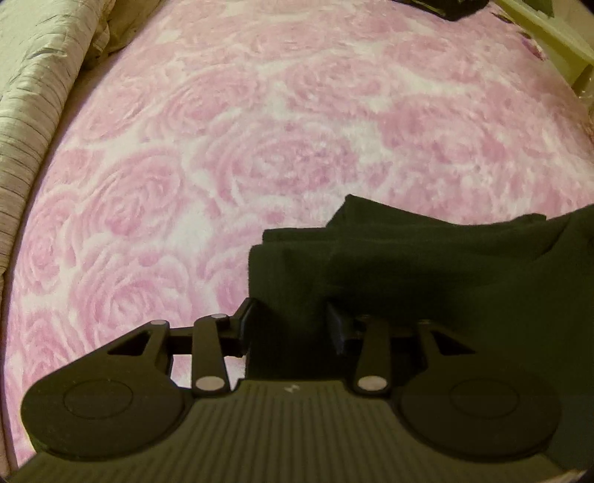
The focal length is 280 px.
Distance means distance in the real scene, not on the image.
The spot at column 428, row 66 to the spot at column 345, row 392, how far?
Roughly 30.9 cm in a straight line.
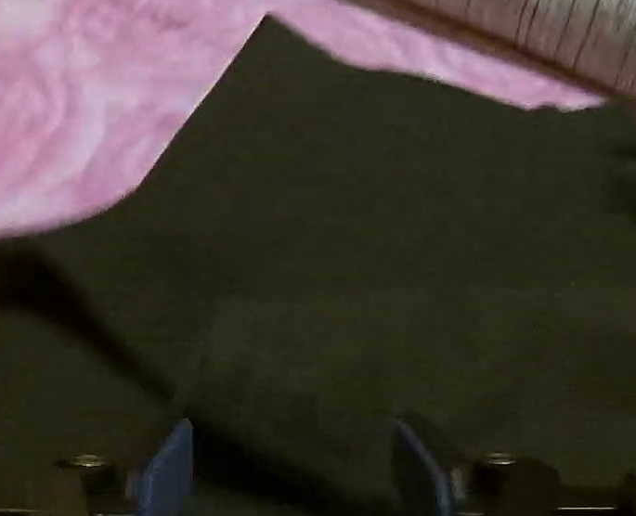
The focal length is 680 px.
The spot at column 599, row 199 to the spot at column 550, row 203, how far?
Roughly 2.6 cm in a straight line.
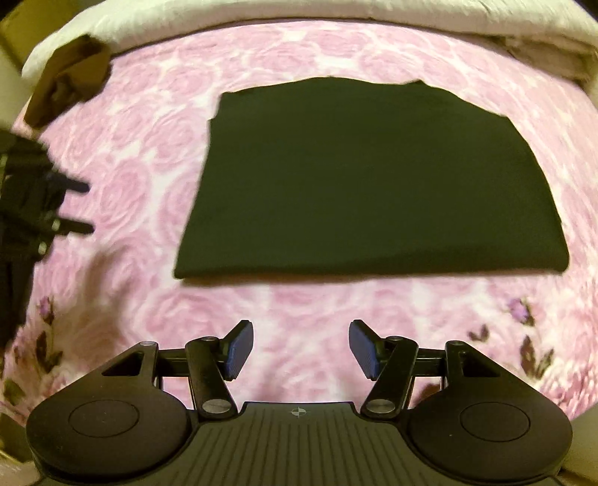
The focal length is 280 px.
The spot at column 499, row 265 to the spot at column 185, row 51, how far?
Roughly 65.9 cm in a straight line.
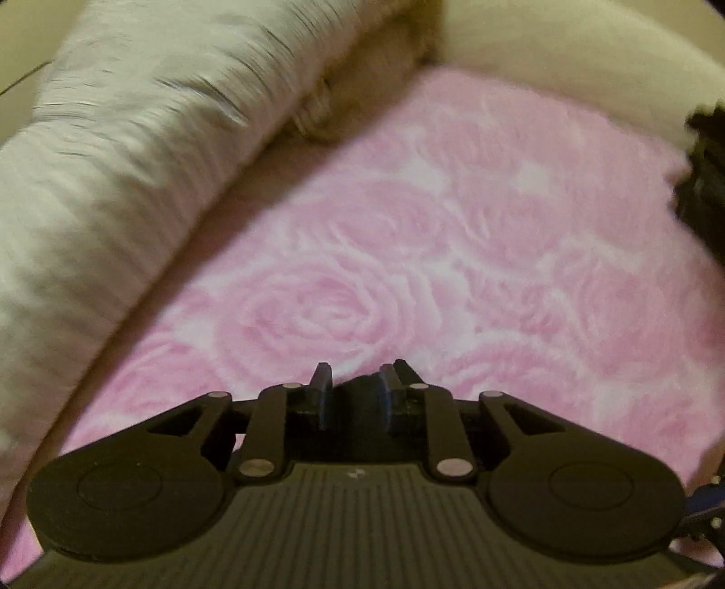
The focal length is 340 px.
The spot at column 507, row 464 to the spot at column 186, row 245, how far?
Roughly 20.6 cm in a straight line.
